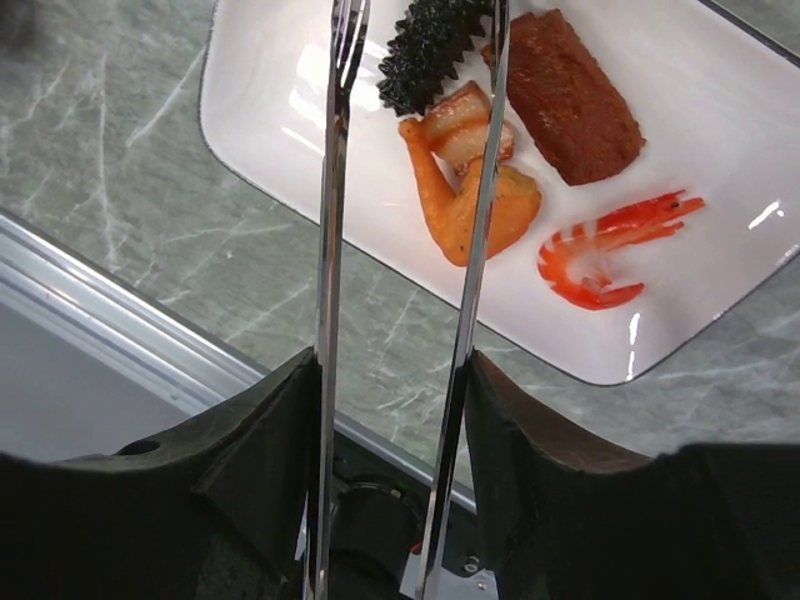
How far are you from the shrimp at x=643, y=221? Measure from the fingertips.
Options: 7.1 cm | 13.1 cm | 2.1 cm | 3.8 cm
13.1 cm
How far are you from the white plate at x=713, y=96? Measure from the fingertips.
Options: 5.5 cm | 9.3 cm | 15.5 cm | 3.3 cm
15.5 cm
